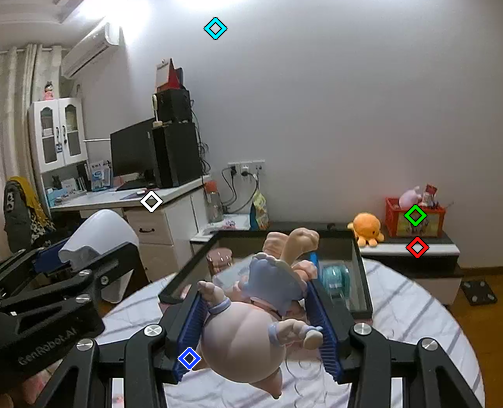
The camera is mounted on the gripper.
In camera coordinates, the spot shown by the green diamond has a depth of forty inches.
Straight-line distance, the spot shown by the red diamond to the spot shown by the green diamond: seven inches.
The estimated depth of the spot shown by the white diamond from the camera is forty-four inches.
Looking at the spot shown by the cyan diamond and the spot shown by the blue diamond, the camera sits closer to the spot shown by the blue diamond.
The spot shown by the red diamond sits thirty-eight inches from the camera.
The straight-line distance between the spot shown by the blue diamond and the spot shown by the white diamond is forty-six inches.
